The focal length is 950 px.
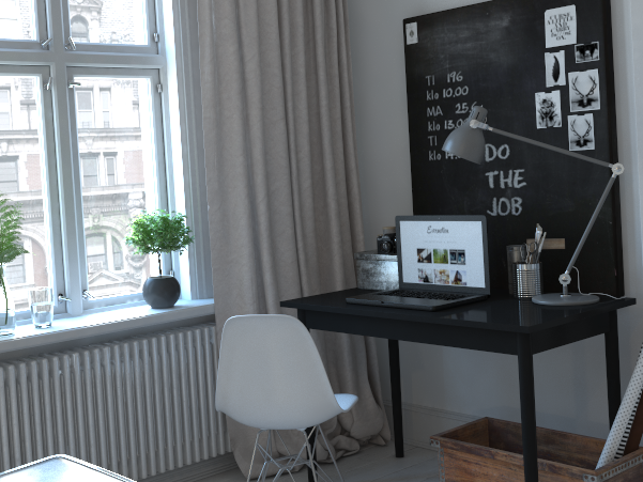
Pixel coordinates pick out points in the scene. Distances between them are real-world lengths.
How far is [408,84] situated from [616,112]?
3.16 feet

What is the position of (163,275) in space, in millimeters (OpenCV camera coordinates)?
(-683, 147, 4065)

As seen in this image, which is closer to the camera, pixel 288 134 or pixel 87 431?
pixel 87 431

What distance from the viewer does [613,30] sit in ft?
11.5

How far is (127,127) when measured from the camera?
3947 millimetres

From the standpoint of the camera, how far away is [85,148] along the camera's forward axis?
3809 millimetres

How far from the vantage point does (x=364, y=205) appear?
4492 mm

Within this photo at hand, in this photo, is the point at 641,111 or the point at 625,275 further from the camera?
the point at 625,275

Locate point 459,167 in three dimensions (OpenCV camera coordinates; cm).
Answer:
(58, -31, 400)

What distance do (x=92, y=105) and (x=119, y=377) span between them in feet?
3.65

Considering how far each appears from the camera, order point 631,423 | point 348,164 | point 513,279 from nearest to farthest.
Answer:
point 631,423 < point 513,279 < point 348,164

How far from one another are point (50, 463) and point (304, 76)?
2059mm

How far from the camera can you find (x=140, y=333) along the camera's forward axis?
12.7 feet

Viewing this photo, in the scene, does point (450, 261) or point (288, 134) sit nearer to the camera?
point (450, 261)

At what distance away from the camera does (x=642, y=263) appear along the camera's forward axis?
352 cm

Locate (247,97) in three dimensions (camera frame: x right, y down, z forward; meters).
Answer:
(-0.31, -0.60, 3.92)

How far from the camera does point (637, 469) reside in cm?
325

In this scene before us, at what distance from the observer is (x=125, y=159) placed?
12.9 feet

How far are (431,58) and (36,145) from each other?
1682 mm

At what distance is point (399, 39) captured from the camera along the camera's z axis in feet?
13.9

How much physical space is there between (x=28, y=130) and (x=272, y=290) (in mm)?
1177

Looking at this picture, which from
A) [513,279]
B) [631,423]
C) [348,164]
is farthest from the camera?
[348,164]

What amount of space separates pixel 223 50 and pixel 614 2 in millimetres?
1518
